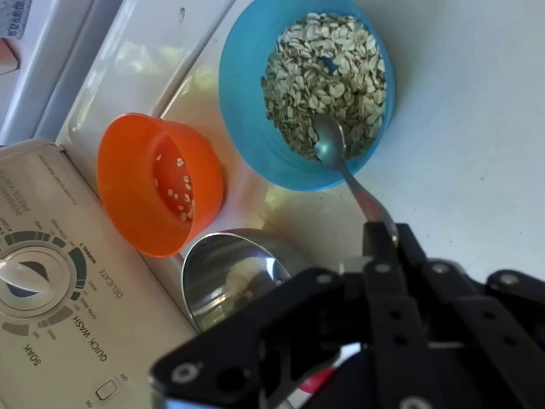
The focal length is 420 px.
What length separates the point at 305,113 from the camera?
0.274m

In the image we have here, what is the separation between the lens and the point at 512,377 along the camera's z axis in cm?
7.3

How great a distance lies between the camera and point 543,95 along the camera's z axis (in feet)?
0.713

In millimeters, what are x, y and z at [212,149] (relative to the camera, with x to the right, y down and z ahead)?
(-51, -47, 361)

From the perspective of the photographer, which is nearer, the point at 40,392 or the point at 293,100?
the point at 293,100

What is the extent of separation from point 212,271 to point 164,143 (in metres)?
0.132

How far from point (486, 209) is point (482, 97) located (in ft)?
0.224

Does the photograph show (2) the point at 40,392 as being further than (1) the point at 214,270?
Yes

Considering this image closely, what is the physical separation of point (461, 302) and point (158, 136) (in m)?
0.335

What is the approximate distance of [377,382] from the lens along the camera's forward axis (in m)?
0.074

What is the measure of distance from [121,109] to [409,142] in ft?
0.926

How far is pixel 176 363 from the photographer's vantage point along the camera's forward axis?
8.9cm

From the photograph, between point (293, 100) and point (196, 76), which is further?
point (196, 76)

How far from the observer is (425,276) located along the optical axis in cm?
12.1

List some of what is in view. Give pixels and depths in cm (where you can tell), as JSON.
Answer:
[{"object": "orange bowl", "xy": [116, 190], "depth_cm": 39.1}, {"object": "silver spoon", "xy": [363, 198]}, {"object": "blue bowl", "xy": [243, 105], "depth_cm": 28.5}]

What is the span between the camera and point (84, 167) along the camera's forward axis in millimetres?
466

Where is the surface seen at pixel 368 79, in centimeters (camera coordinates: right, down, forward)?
(6.1, -7.9, 26.0)

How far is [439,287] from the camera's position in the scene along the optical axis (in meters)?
0.114
